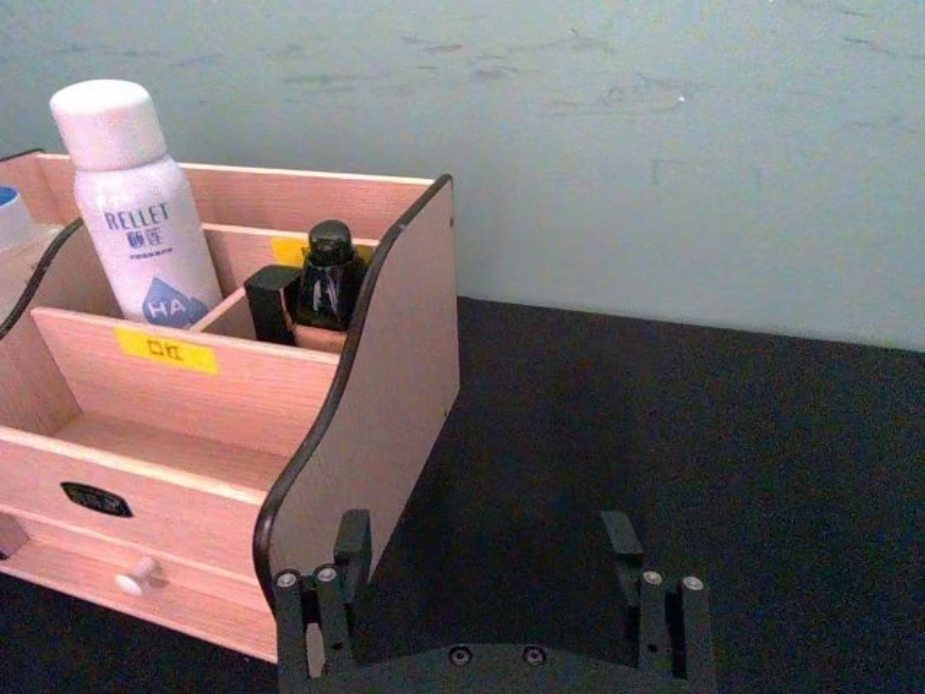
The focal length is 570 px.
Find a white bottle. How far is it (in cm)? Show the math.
Pixel: (133, 195)
Endpoints: (85, 223), (187, 183)
Size in the image = sqrt((187 - 85)**2 + (223 - 183)**2) = 110 px
Real size ~ 4.3 cm
Distance = focal length * real size / size in the image = 570 * 4.3 / 110 = 22.3 cm
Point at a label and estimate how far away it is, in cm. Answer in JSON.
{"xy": [146, 346], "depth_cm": 24.1}
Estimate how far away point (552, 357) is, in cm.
38.8
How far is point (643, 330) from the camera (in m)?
0.412
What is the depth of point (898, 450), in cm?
31.0
